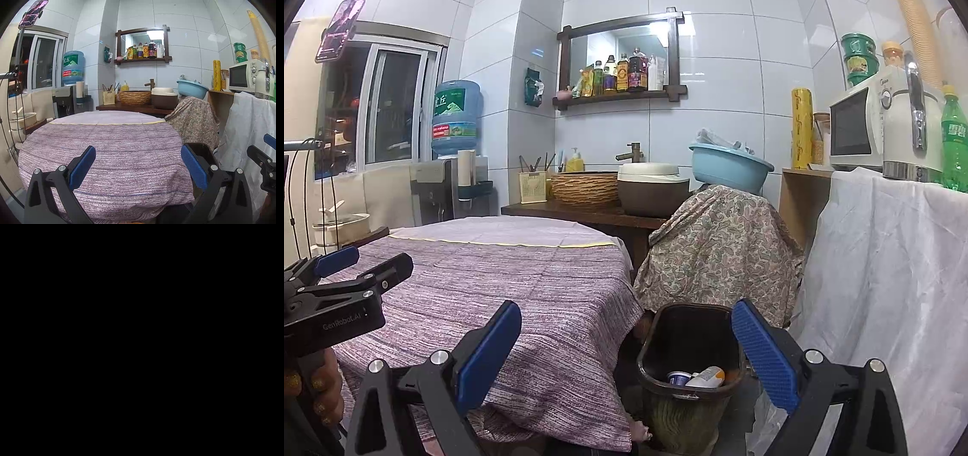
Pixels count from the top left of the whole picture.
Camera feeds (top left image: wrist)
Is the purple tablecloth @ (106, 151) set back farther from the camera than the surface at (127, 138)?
No
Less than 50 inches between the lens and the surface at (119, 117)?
Yes
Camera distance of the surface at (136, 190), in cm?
Approximately 18.2 centimetres
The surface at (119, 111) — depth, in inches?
Approximately 32.1 inches
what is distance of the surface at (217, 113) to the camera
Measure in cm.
Approximately 113.4 centimetres
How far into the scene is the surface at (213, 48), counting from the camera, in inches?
Approximately 37.1 inches
